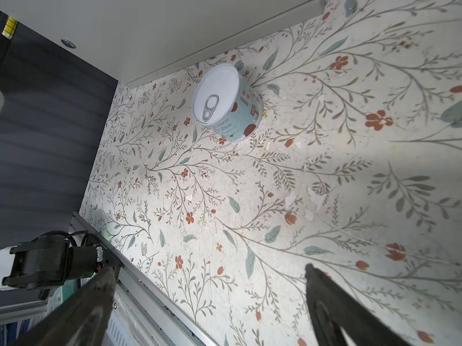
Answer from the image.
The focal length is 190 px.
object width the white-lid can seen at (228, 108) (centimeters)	6.6
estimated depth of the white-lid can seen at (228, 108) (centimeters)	22.0
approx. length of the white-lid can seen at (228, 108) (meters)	0.094
